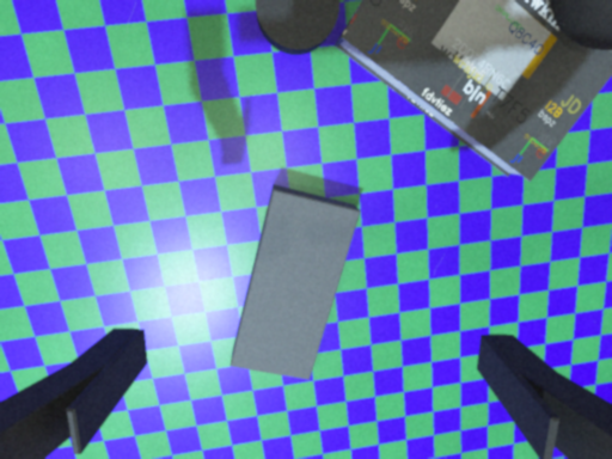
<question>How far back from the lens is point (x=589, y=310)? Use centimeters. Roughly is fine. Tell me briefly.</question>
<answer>The camera is separated from point (x=589, y=310) by 27 centimeters.</answer>
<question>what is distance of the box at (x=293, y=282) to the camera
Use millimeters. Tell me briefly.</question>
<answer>The estimated depth of the box at (x=293, y=282) from the camera is 222 millimeters.</answer>
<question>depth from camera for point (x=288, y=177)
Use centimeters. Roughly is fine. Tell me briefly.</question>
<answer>Point (x=288, y=177) sits 23 centimeters from the camera.</answer>
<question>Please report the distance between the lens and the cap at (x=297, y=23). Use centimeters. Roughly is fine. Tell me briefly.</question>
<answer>Along the camera's viewing axis, the cap at (x=297, y=23) is 19 centimeters out.</answer>
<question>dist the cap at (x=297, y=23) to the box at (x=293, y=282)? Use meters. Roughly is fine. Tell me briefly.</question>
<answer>The cap at (x=297, y=23) and the box at (x=293, y=282) sit about 0.13 meters from each other.</answer>
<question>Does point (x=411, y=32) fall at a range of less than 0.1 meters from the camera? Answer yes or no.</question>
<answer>No.</answer>
